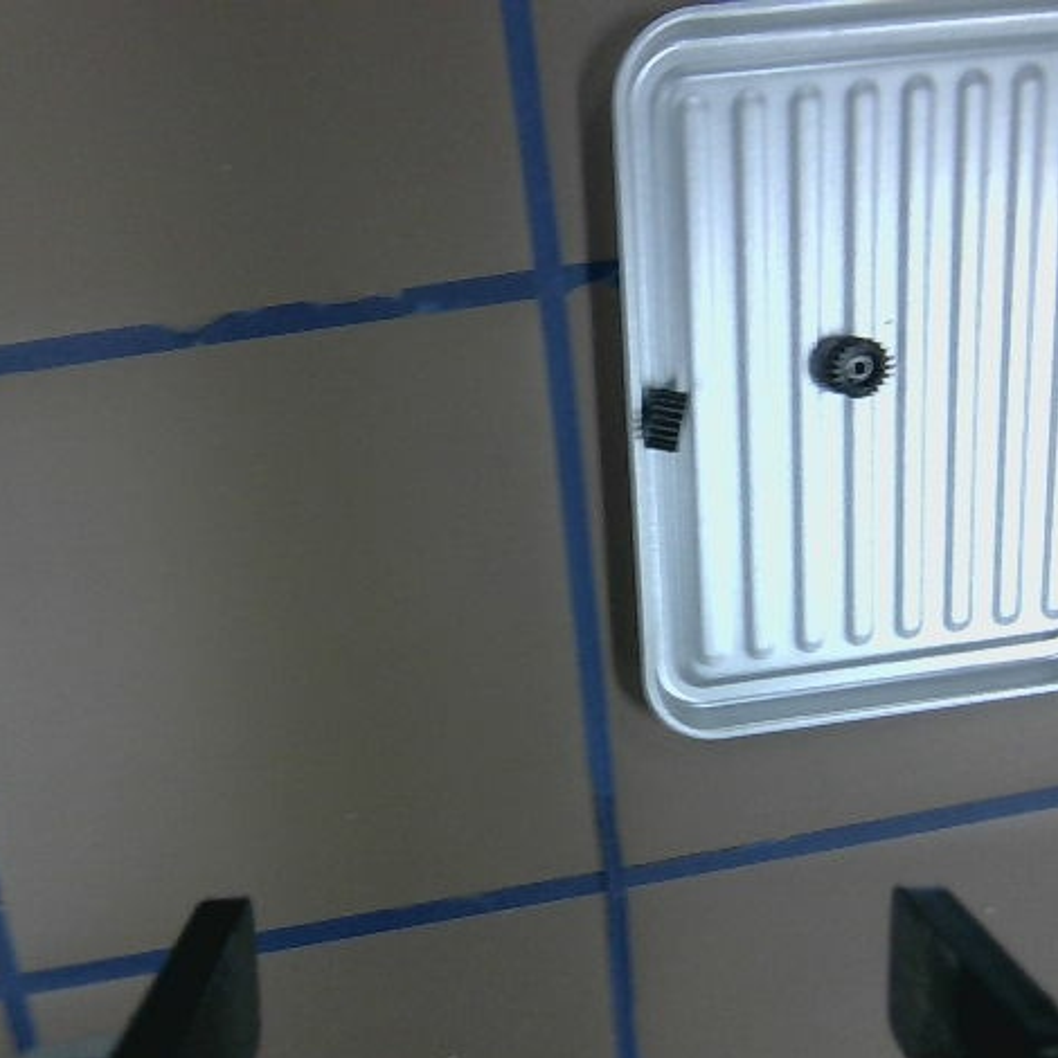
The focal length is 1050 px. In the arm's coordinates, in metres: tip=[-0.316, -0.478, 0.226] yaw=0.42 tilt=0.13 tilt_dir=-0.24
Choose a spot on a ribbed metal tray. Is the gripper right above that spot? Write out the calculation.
Ribbed metal tray: at (937, 181)
Going straight down, the gripper lands at: (457, 578)
Offset right in the picture ≈ 0.173 m
Offset up in the picture ≈ 0.140 m
Picture right, in the arm's axes = (cos(yaw), sin(yaw)) = (cos(0.42), sin(0.42)) = (0.913, 0.408)
Picture up, in the arm's axes = (-sin(yaw), cos(yaw)) = (-0.408, 0.913)
Move = offset right · picture right + offset up · picture up = 0.173 · (0.913, 0.408) + 0.140 · (-0.408, 0.913) = (0.101, 0.198) m
New position = tip + move = (-0.316, -0.478) + (0.101, 0.198) = (-0.215, -0.280) m
Length of the move = √(0.101² + 0.198²) = 0.222 m
Lined up (within 0.02 m)? 0.222 ≥ 0.02, so no
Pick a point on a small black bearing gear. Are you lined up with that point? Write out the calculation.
Small black bearing gear: at (847, 365)
Going straight down, the gripper lands at: (457, 578)
Offset right in the picture ≈ 0.141 m
Offset up in the picture ≈ 0.076 m
Picture right, in the arm's axes = (cos(yaw), sin(yaw)) = (cos(0.42), sin(0.42)) = (0.913, 0.408)
Picture up, in the arm's axes = (-sin(yaw), cos(yaw)) = (-0.408, 0.913)
Move = offset right · picture right + offset up · picture up = 0.141 · (0.913, 0.408) + 0.076 · (-0.408, 0.913) = (0.098, 0.127) m
New position = tip + move = (-0.316, -0.478) + (0.098, 0.127) = (-0.218, -0.351) m
Length of the move = √(0.098² + 0.127²) = 0.160 m
Lined up (within 0.02 m)? 0.160 ≥ 0.02, so no
